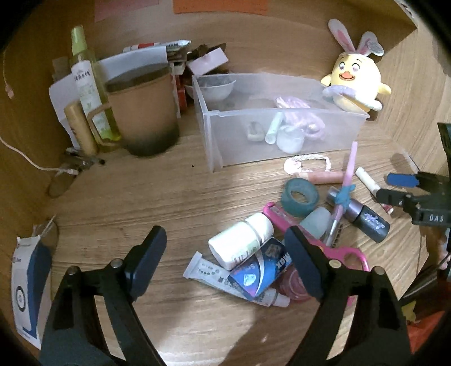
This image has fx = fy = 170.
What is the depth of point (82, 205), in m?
0.171
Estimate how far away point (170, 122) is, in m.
0.216
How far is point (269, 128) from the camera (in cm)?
17.9
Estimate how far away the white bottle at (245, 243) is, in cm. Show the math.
Physical size ≈ 2.7 cm
Edges: (232, 225), (253, 254)
Apparent size = sqrt((253 - 232)^2 + (254 - 225)^2) = 36 px
Distance from the camera = focal length * physical size / apparent size = 170 * 2.7 / 36 = 12.8 cm
